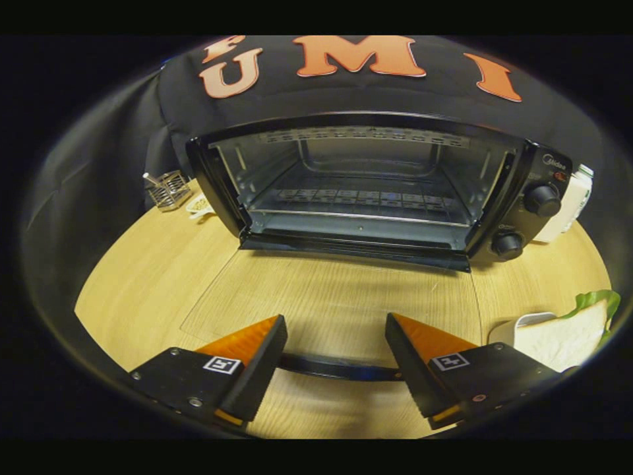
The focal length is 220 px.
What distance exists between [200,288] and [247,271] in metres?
0.077

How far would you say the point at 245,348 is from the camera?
9.7 cm

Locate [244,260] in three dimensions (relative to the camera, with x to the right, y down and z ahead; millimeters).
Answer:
(-101, 37, 292)

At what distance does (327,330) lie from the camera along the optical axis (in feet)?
0.630

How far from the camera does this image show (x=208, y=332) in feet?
0.671

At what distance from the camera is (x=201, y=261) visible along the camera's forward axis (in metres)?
0.310

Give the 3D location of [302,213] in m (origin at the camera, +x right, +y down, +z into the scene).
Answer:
(-0.019, -0.037, 0.290)

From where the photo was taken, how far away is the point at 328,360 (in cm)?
16.6

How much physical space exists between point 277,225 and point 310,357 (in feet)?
0.646

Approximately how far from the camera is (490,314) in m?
0.160

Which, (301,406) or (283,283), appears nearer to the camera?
(301,406)

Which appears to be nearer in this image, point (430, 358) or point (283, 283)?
point (430, 358)

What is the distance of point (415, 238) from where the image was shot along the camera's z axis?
0.230 meters

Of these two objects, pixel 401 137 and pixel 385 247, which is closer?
pixel 401 137

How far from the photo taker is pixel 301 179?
36.6 centimetres

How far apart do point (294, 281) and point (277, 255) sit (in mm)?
57

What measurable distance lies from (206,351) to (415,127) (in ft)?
0.682

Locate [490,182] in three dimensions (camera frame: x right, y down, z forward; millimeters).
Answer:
(147, -57, 135)

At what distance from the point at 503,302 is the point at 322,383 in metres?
0.218

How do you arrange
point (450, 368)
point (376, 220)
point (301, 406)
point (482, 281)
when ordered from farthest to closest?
1. point (376, 220)
2. point (482, 281)
3. point (301, 406)
4. point (450, 368)

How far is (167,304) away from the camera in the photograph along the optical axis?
24.5 centimetres

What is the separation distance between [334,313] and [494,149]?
227 mm

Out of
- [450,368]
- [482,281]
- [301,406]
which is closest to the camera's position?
[450,368]
